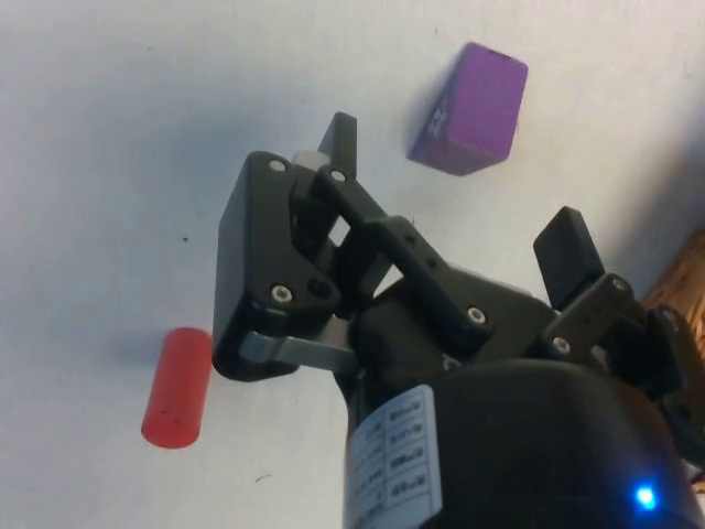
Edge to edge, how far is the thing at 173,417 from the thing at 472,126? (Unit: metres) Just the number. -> 0.157
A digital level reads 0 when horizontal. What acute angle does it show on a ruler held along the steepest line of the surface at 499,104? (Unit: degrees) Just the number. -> 44
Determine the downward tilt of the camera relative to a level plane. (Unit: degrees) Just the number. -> 49
